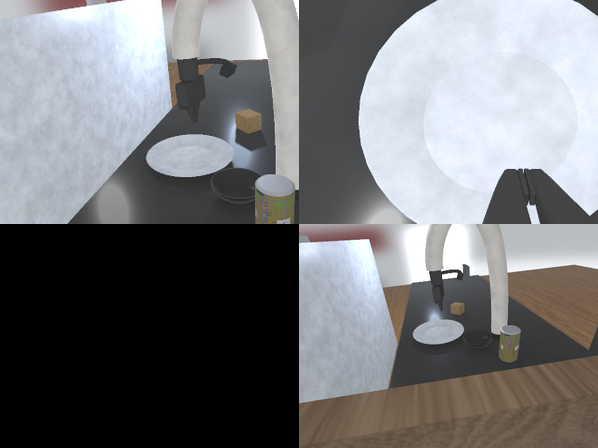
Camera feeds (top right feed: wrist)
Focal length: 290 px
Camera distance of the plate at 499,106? Its depth is about 10.2 inches.
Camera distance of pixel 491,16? Its depth is about 8.7 inches.
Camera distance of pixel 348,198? Its depth is about 12.3 inches.
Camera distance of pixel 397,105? Its depth is about 10.2 inches.
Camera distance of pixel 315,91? Its depth is about 10.8 inches.
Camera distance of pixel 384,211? Its depth is about 12.5 inches.
